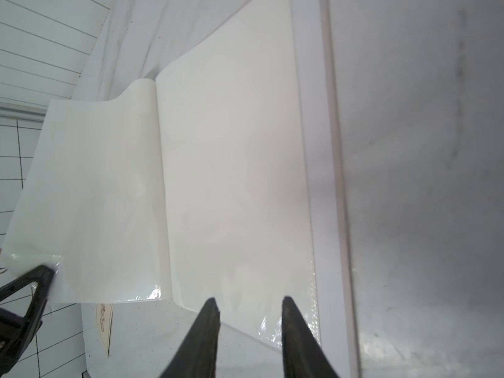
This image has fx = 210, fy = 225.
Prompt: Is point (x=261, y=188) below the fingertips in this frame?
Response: No.

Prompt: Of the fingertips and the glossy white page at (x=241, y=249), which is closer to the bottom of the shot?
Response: The fingertips are closer to the bottom edge than the glossy white page at (x=241, y=249).

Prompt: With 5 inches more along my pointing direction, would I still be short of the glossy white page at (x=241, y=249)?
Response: No

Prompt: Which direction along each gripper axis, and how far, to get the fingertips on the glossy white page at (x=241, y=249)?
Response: You'd move 0.3 inches to the left, 1.2 inches down and 2.8 inches forward.

